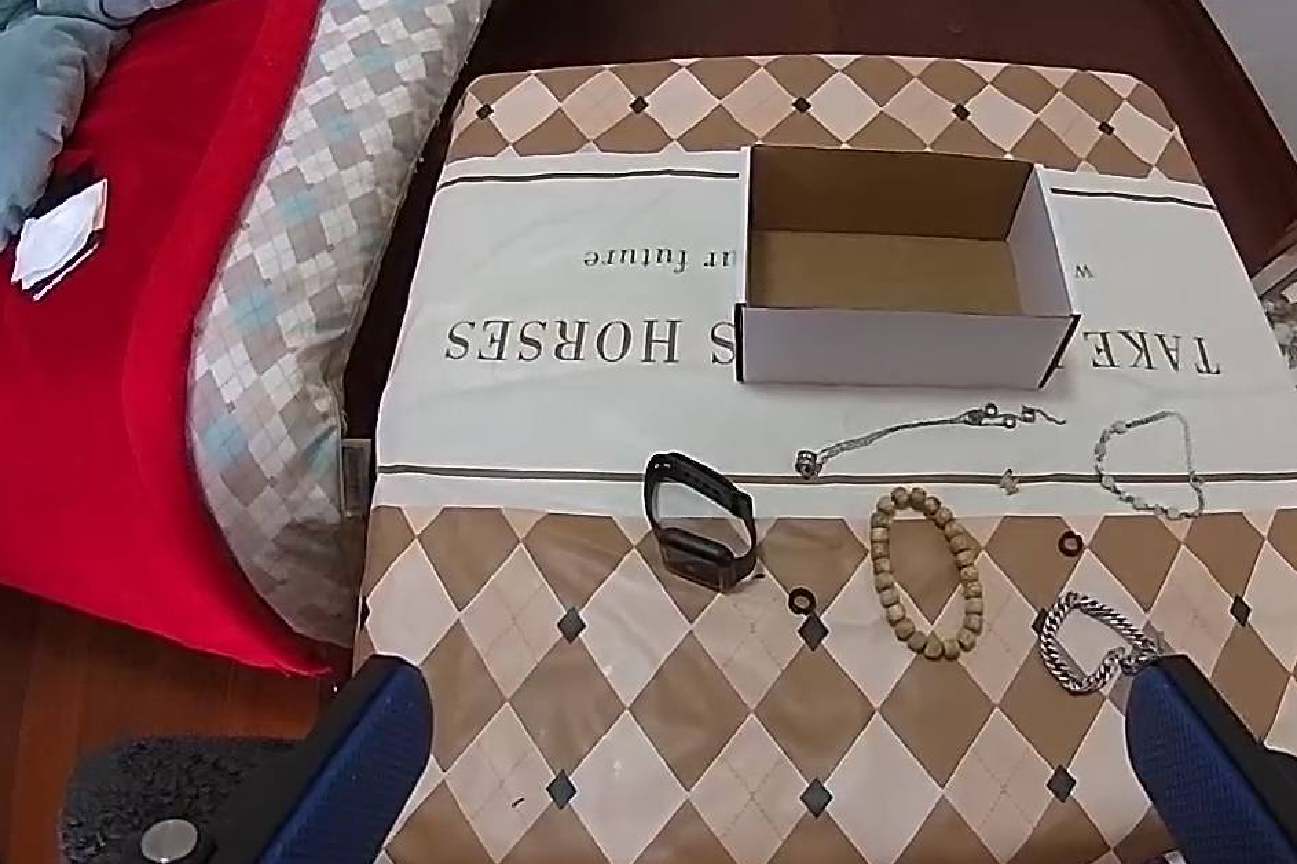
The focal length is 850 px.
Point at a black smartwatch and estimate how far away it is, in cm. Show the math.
Location: (696, 557)
Edge pixels: (690, 458), (714, 589)
Apparent size = sqrt((714 - 690)^2 + (589 - 458)^2) = 133 px
Actual size ≈ 6.9 cm
Distance from the camera = focal length * actual size / apparent size = 850 * 6.9 / 133 = 44.1 cm
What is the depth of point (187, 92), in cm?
54.2
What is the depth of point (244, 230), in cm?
49.1
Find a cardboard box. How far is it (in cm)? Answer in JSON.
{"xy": [879, 266], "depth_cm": 52.3}
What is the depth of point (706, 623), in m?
0.41
